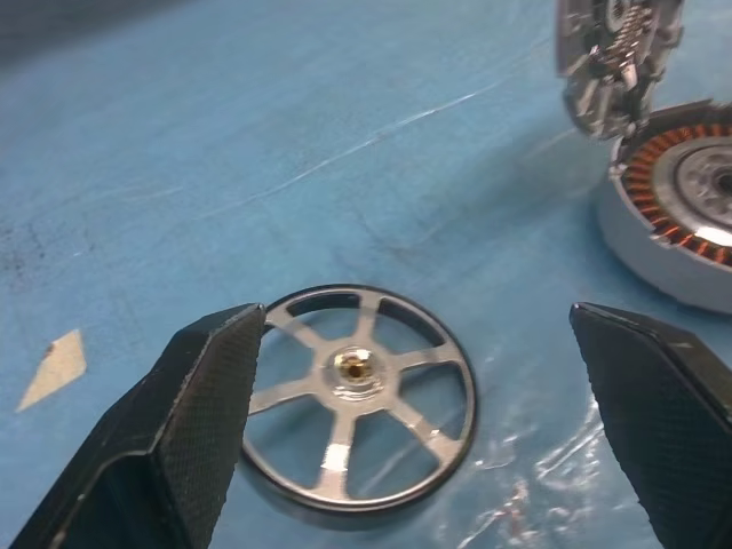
Give me the range from the camera to point (138, 245).
Answer: approximately 22.8 cm
Give the 3D distance separating point (270, 239) and point (692, 288).
Answer: approximately 17.5 cm
Please identify which of point (589, 502) and point (570, 273) is nearest the camera.
Answer: point (589, 502)
What's the camera depth reading for point (692, 288)?
Answer: approximately 15.9 cm
Depth difference? point (270, 24) vs. point (270, 239).
Answer: approximately 11.4 cm
